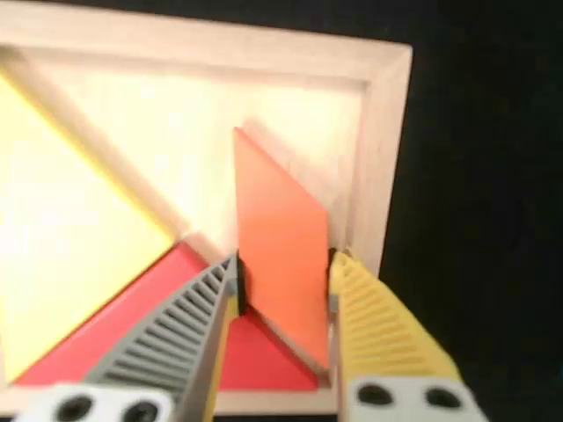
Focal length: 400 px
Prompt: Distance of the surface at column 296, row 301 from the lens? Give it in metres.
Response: Somewhere near 0.129 metres.

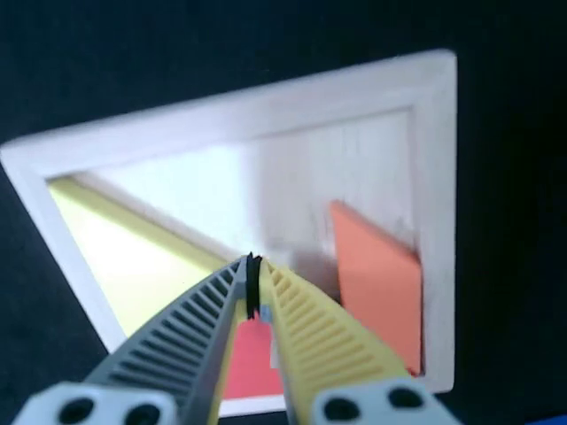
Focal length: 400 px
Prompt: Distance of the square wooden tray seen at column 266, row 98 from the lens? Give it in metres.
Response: Somewhere near 0.117 metres.

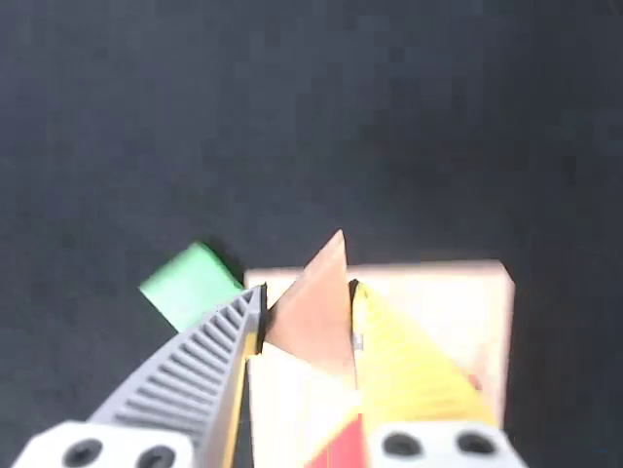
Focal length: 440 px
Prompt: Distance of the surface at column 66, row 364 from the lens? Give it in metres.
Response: Somewhere near 0.221 metres.

